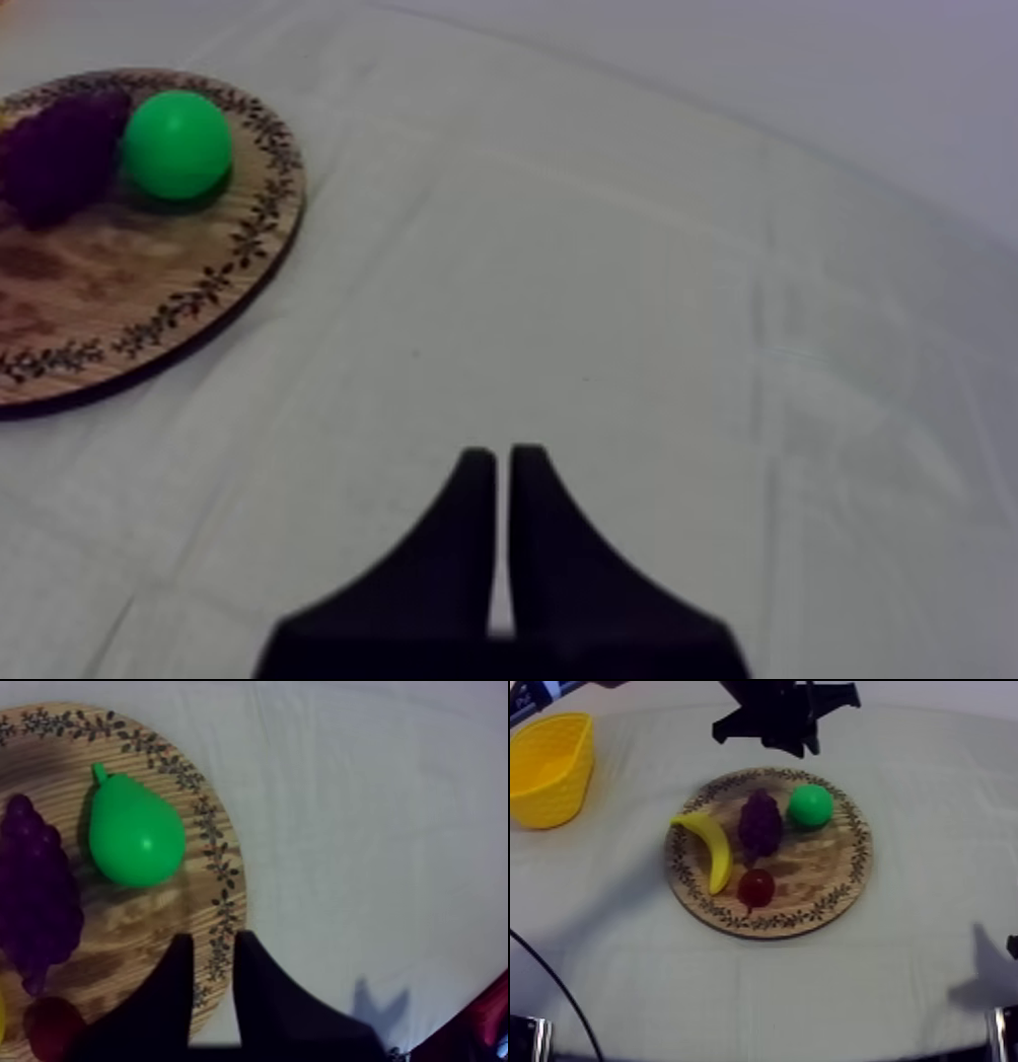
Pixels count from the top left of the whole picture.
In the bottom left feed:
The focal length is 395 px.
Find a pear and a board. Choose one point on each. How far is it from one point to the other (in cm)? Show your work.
Pear: pixel (134, 838), depth ~ 26.7 cm
Board: pixel (218, 874), depth ~ 35.0 cm
Difference across the image ~ 6.4 cm
Depth difference = 35.0 - 26.7 = 8.3 cm
Distance = sqrt(difference across the image**2 + depth difference**2) = sqrt(6.4**2 + 8.3**2) = 10.5 cm
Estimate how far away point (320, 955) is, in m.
0.412
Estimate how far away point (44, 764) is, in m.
0.285
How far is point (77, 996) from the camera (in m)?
0.308
